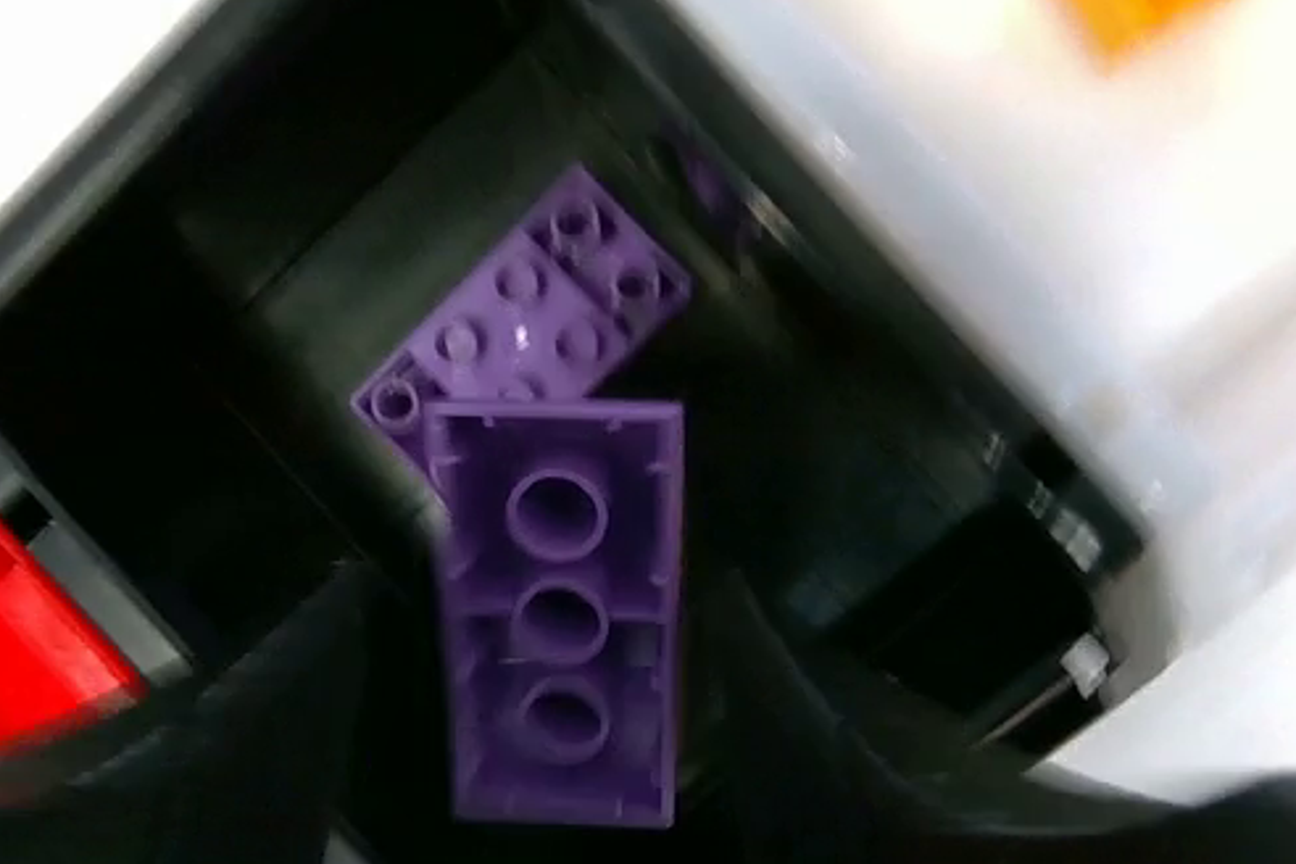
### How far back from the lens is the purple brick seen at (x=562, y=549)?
about 143 mm

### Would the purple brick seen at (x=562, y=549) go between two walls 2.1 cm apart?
no

